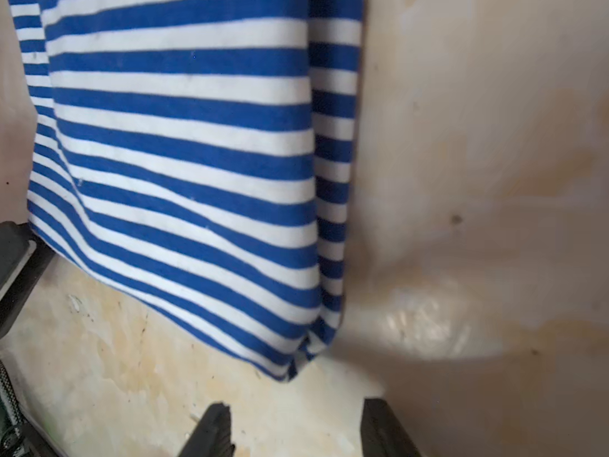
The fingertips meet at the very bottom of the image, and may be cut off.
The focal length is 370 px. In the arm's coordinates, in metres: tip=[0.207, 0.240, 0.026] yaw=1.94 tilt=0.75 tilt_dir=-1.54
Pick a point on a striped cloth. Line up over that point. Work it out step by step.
Striped cloth: pixel (186, 2)
Going straight down, the gripper lands at: (337, 394)
Offset right in the image: about -0.023 m
Offset up in the image: about 0.096 m
Image right, in the arm's axes = (cos(yaw), sin(yaw)) = (cos(1.94), sin(1.94)) = (-0.361, 0.933)
Image up, in the arm's axes = (-sin(yaw), cos(yaw)) = (-0.933, -0.361)
Move = offset right * image right + offset up * image up = -0.023 * (-0.361, 0.933) + 0.096 * (-0.933, -0.361) = (-0.081, -0.056) m
Goal = tip + move = (0.207, 0.240) + (-0.081, -0.056) = (0.126, 0.184) m
Length of the move = sqrt((-0.081)^2 + (-0.056)^2) = 0.098 m
Already lined up (within 0.02 m)? 0.098 >= 0.02, so no
